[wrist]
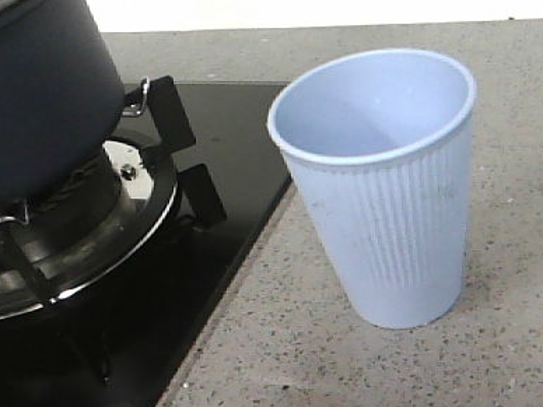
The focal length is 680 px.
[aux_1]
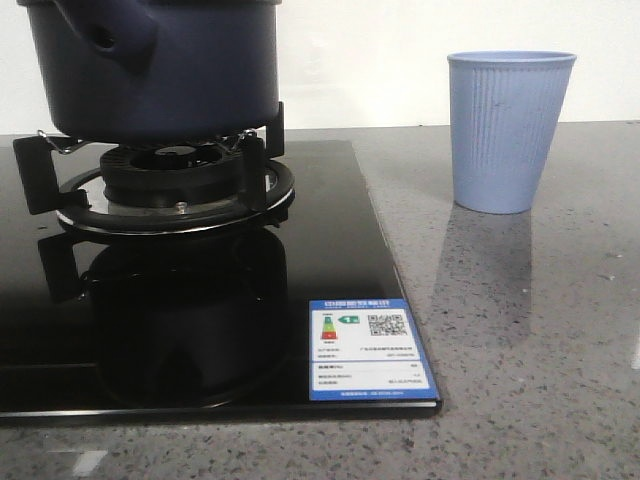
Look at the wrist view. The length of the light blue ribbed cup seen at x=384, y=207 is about 4.6in.
